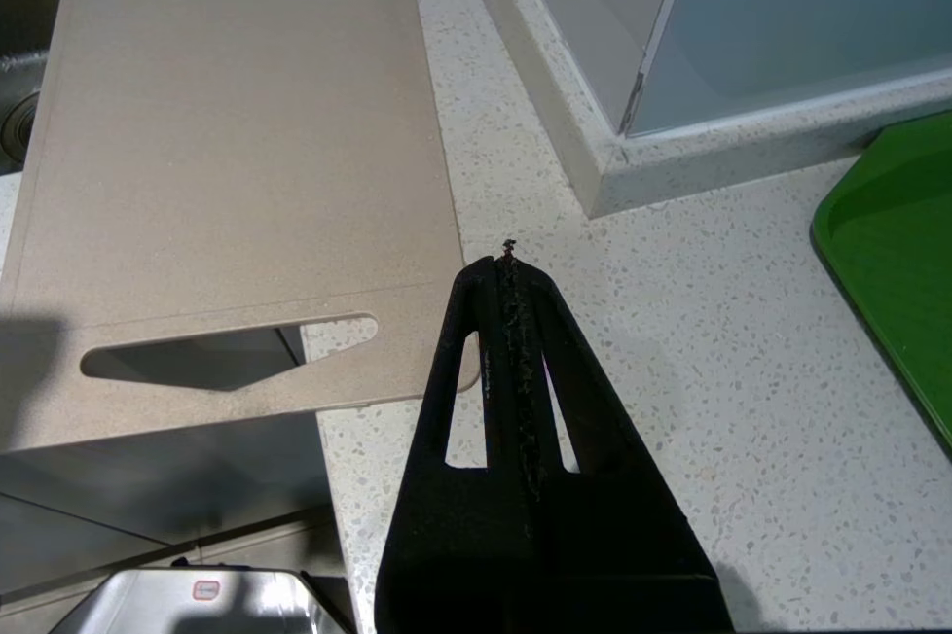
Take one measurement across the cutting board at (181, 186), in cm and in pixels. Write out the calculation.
True size ≈ 24.9 cm
Edges: (17, 208), (443, 152)
Apparent size = √((443 − 17)² + (208 − 152)²) = 430 px
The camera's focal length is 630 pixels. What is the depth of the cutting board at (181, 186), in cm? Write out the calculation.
Depth = focal length × true size / apparent size = 630 × 24.9 / 430 = 36.5 cm
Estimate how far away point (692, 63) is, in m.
0.286
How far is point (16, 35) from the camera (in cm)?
68.3
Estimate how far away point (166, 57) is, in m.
0.411
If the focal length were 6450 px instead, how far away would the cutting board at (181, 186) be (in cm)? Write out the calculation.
Depth = focal length × true size / apparent size = 6450 × 24.9 / 430 = 373.5 cm
